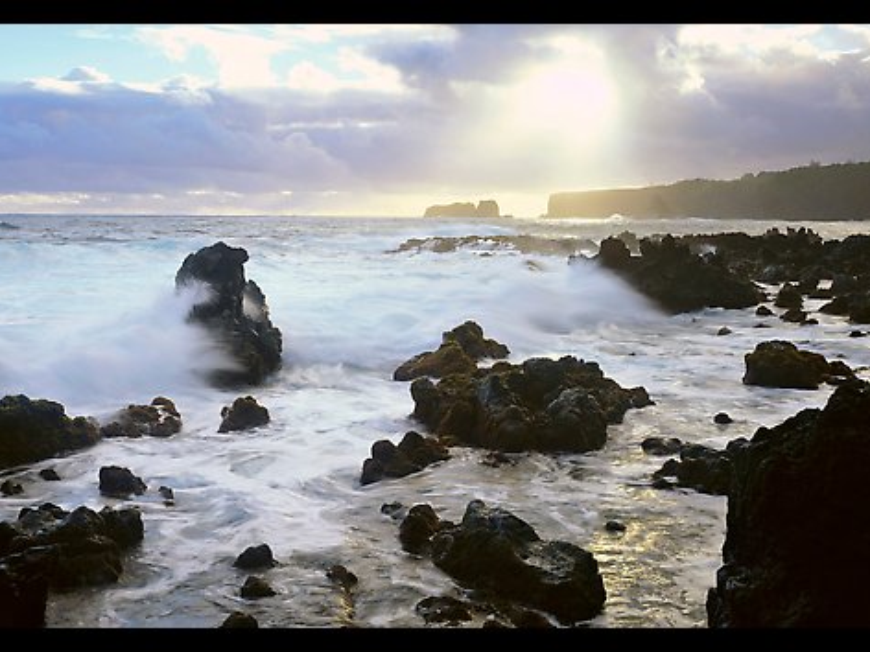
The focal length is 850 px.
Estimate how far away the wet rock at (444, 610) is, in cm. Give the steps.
Endpoints: (414, 609), (472, 611)
Real size ≈ 33.9 cm
Size in pixels = sqrt((472 - 414)^2 + (611 - 609)^2) = 58 px
Distance from the camera = focal length * real size / size in pixels = 850 * 33.9 / 58 = 496.8 cm
